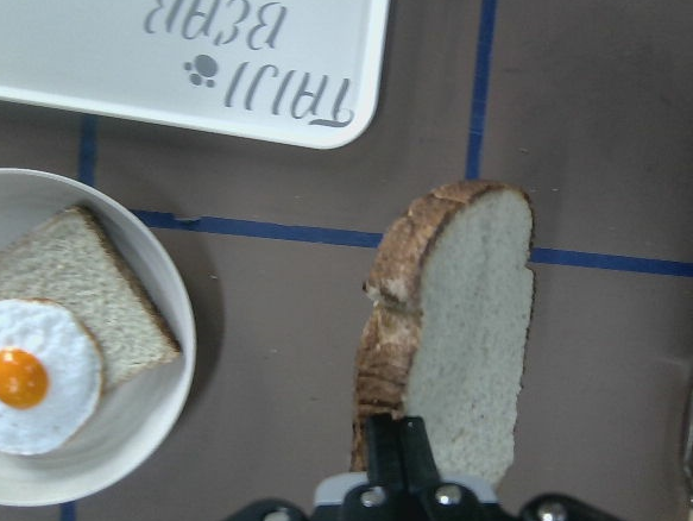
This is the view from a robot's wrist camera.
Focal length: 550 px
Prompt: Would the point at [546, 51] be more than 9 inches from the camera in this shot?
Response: yes

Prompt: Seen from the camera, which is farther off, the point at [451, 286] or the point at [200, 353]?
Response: point at [200, 353]

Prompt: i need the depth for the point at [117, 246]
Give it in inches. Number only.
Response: 13.1

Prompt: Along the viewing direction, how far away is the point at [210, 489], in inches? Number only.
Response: 14.5

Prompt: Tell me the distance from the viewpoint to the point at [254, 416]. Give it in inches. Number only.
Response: 14.4

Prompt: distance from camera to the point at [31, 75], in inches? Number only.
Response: 13.0

